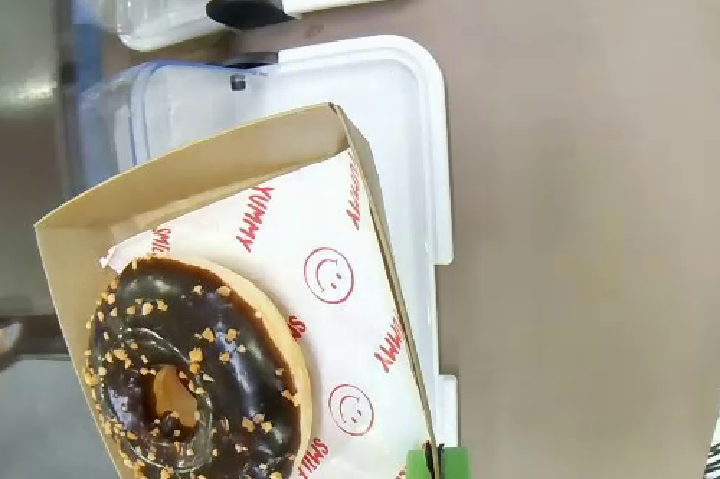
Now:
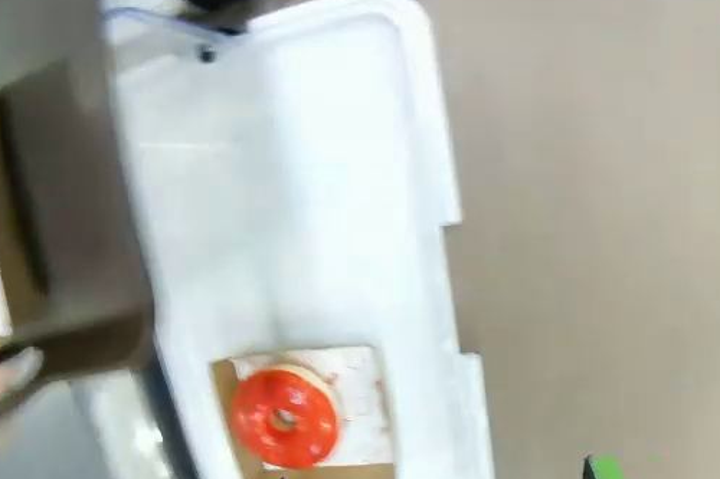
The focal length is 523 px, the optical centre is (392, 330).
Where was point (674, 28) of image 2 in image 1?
[681, 103]
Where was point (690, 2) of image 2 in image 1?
[702, 79]
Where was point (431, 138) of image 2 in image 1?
[433, 188]
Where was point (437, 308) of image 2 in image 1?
[422, 333]
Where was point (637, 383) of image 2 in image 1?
[593, 419]
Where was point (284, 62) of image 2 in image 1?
[308, 94]
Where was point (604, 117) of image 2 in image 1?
[597, 182]
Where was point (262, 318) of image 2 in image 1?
hidden
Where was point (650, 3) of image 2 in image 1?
[661, 77]
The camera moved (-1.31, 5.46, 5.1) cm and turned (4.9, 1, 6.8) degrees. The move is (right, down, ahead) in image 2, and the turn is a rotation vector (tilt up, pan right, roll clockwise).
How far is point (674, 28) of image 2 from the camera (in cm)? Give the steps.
Match in image 1: (681, 103)
Lens distortion: too large to triangulate
Depth ≈ 30.3 cm
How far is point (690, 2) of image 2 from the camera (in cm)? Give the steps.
Match in image 1: (702, 79)
Lens distortion: too large to triangulate
Depth ≈ 29.3 cm
